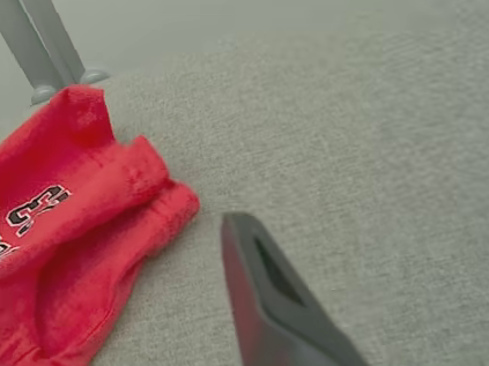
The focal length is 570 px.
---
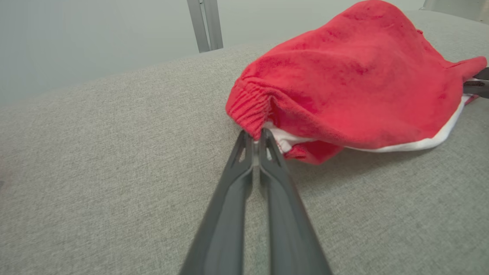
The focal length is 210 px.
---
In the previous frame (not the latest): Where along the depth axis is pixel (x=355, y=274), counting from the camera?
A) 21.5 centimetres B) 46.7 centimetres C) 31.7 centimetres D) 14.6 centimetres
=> A) 21.5 centimetres
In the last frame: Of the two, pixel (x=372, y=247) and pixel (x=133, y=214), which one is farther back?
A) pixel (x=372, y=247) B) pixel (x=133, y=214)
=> B) pixel (x=133, y=214)
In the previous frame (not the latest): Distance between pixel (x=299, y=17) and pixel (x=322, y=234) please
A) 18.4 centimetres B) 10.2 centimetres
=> A) 18.4 centimetres
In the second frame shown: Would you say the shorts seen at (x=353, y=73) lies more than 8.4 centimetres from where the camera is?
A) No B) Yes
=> B) Yes
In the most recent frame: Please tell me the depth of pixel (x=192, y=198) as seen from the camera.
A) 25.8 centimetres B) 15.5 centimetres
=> B) 15.5 centimetres
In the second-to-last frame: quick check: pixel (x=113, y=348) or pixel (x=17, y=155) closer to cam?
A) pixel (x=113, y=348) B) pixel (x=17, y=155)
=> A) pixel (x=113, y=348)
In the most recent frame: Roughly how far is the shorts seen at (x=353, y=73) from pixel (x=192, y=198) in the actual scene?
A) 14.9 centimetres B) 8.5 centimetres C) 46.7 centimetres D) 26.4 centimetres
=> A) 14.9 centimetres
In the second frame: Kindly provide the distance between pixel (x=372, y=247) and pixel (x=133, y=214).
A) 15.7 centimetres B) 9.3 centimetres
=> A) 15.7 centimetres
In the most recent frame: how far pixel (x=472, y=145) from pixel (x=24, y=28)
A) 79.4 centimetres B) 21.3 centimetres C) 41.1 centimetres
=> A) 79.4 centimetres
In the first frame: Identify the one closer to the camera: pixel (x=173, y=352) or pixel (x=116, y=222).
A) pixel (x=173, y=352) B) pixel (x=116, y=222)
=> A) pixel (x=173, y=352)
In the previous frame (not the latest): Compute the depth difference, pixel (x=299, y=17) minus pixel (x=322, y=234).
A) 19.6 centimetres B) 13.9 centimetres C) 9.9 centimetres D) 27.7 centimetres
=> B) 13.9 centimetres
